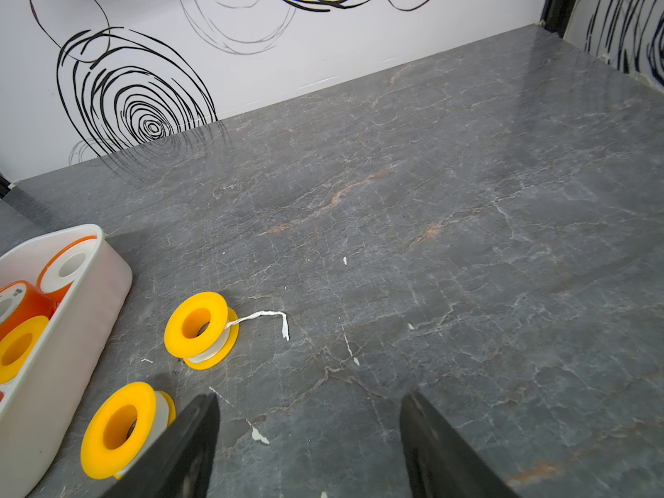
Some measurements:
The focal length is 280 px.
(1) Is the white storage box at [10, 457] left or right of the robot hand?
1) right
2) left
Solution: 2
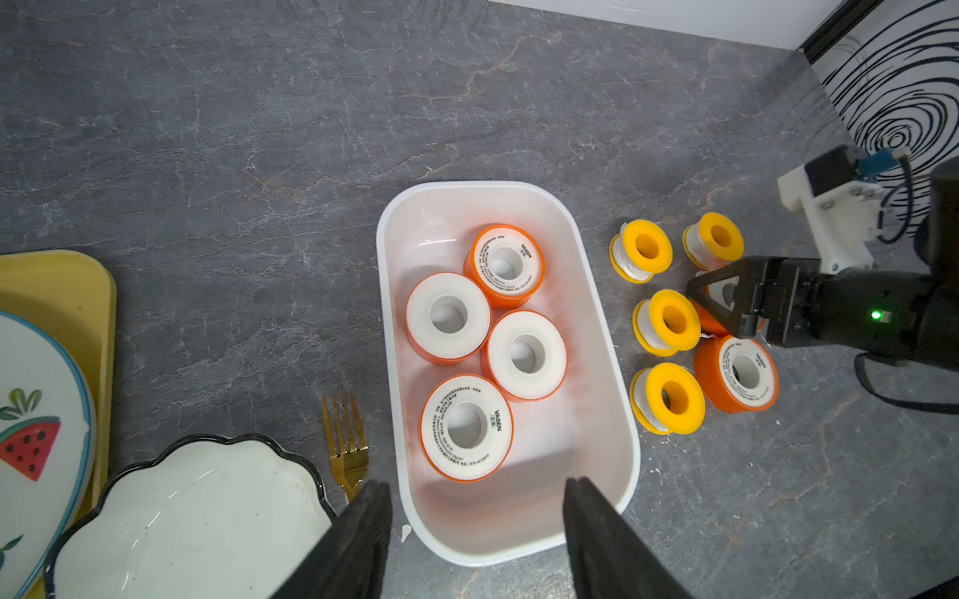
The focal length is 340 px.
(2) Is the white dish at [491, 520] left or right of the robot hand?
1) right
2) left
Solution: 1
